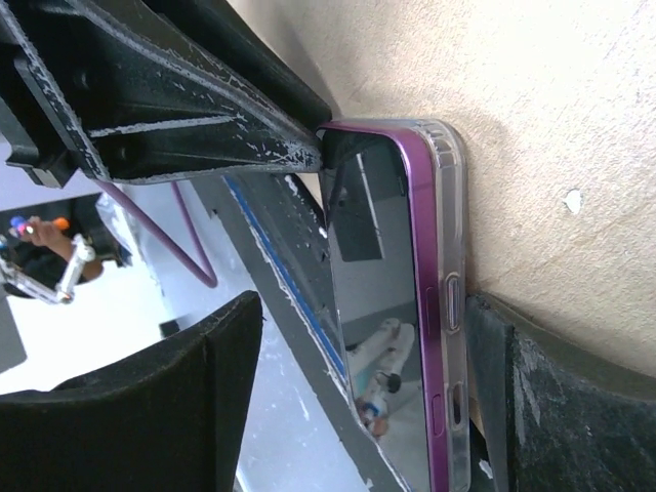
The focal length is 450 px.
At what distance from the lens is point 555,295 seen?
4.63 inches

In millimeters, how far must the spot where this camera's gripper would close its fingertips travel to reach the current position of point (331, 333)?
98

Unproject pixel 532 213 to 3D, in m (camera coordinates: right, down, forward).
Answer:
(0.056, -0.009, 0.117)

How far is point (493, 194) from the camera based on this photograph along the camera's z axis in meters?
0.127

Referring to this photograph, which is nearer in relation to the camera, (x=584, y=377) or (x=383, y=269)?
(x=584, y=377)

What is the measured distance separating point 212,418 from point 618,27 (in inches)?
4.79

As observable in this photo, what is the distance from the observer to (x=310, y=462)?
1.080ft

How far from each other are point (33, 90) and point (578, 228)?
165mm

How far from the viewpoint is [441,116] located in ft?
0.450

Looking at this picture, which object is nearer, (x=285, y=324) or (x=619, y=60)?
(x=619, y=60)

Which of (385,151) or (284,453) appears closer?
(385,151)

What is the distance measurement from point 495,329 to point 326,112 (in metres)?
0.107

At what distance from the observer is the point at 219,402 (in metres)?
0.106

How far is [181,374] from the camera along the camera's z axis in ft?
0.283

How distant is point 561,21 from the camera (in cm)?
9.7

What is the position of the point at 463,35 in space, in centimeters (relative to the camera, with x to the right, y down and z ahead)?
(3.8, -5.9, 12.1)

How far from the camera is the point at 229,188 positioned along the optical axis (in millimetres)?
321

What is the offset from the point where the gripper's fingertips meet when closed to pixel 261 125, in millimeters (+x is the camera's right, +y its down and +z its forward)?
(-35, -59, 8)

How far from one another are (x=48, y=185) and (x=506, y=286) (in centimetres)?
16.4

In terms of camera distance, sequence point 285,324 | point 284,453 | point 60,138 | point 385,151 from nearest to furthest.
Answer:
1. point 385,151
2. point 60,138
3. point 285,324
4. point 284,453

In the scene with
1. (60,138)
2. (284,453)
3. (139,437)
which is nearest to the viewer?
(139,437)

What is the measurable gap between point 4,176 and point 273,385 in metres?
0.679

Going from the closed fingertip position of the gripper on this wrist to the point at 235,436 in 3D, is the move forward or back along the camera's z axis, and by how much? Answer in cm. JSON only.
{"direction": "back", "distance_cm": 2.9}

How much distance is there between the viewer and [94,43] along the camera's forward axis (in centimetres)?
14.5

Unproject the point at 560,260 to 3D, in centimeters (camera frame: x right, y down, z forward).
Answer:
(6.2, 0.4, 11.3)

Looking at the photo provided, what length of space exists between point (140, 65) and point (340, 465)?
24.6 centimetres

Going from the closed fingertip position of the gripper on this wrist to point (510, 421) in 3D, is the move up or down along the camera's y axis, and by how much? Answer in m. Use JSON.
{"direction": "down", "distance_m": 0.023}
